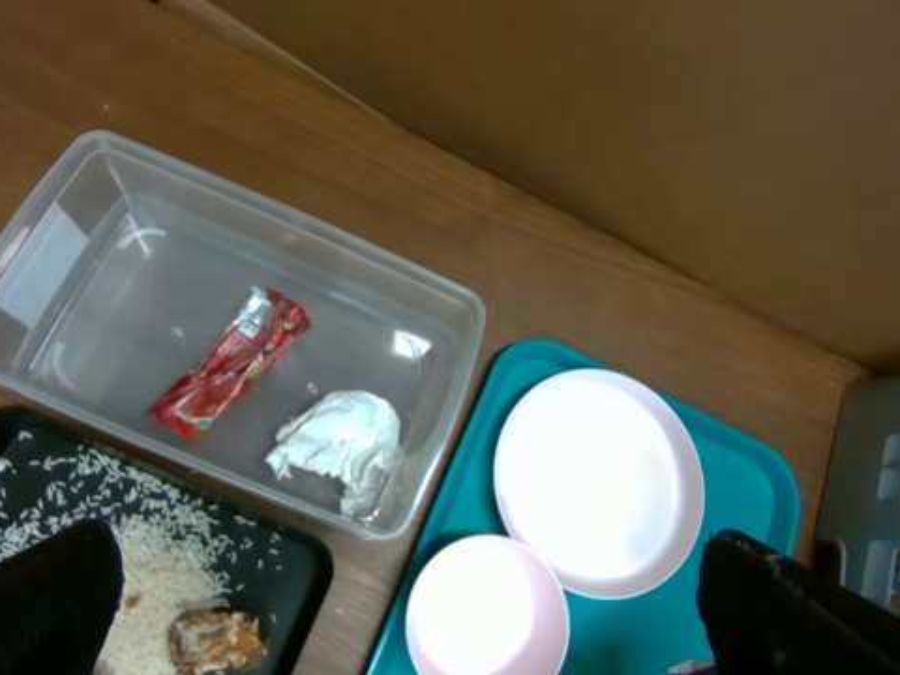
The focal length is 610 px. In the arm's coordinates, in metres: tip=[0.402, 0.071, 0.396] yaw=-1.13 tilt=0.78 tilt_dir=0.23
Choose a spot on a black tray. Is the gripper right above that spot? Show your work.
Black tray: pixel (280, 569)
Where the gripper would land: (302, 534)
Error right in the image ~ -0.015 m
Error up in the image ~ -0.025 m
Image right, in the arm's axes = (cos(yaw), sin(yaw)) = (cos(-1.13), sin(-1.13)) = (0.427, -0.904)
Image up, in the arm's axes = (-sin(yaw), cos(yaw)) = (0.904, 0.427)
Move = error right * image right + error up * image up = -0.015 * (0.427, -0.904) + (-0.025) * (0.904, 0.427) = (-0.029, 0.003) m
Goal = tip + move = (0.402, 0.071) + (-0.029, 0.003) = (0.373, 0.074) m
Distance to move = sqrt((-0.029)**2 + 0.003**2) = 0.029 m
Lined up (within 0.02 m)? 0.029 >= 0.02, so no
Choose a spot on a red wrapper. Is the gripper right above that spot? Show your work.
Red wrapper: pixel (270, 321)
Where the gripper would land: (302, 534)
Error right in the image ~ -0.036 m
Error up in the image ~ 0.160 m
Image right, in the arm's axes = (cos(yaw), sin(yaw)) = (cos(-1.13), sin(-1.13)) = (0.427, -0.904)
Image up, in the arm's axes = (-sin(yaw), cos(yaw)) = (0.904, 0.427)
Move = error right * image right + error up * image up = -0.036 * (0.427, -0.904) + 0.160 * (0.904, 0.427) = (0.129, 0.101) m
Goal = tip + move = (0.402, 0.071) + (0.129, 0.101) = (0.531, 0.172) m
Distance to move = sqrt(0.129**2 + 0.101**2) = 0.164 m
Lined up (within 0.02 m)? 0.164 >= 0.02, so no
